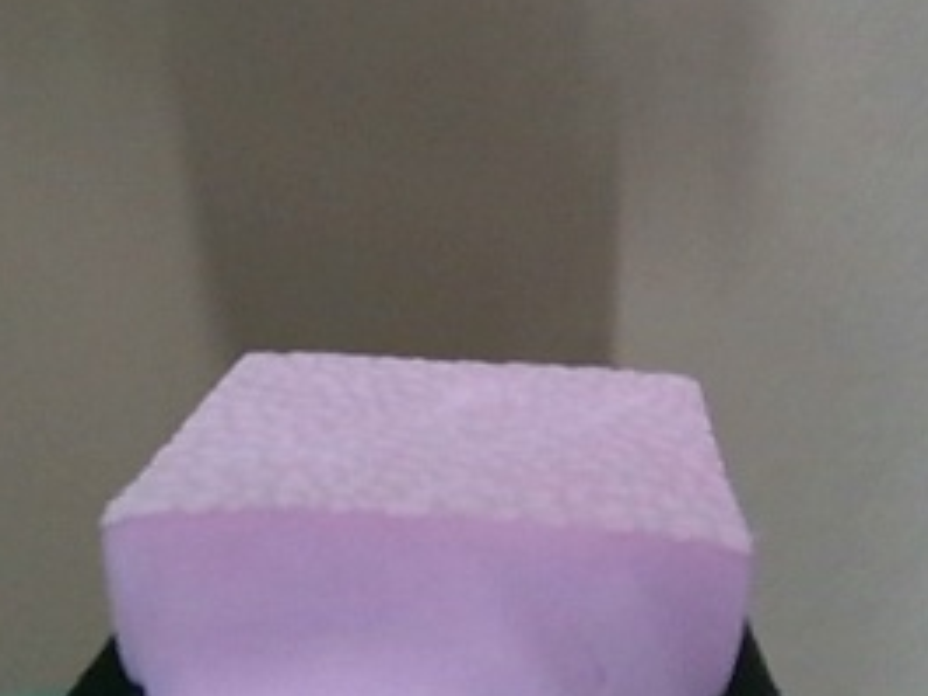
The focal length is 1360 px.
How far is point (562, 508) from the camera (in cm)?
12.6
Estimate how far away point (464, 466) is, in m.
0.14
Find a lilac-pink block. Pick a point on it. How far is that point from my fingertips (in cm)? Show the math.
Where the fingertips would meet: at (447, 677), depth ≈ 16.4 cm
Lilac-pink block: at (432, 596), depth ≈ 12.2 cm
Ahead = object depth − fingertip depth = 12.2 − 16.4 = -4.2 cm
Right of the fingertips ≈ 0.1 cm
Down from the fingertips ≈ -2.3 cm
Total distance = √(ahead² + right² + down²) = √((-4.2)² + 0.1² + (-2.3)²) = 4.8 cm
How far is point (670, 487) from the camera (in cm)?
13.4
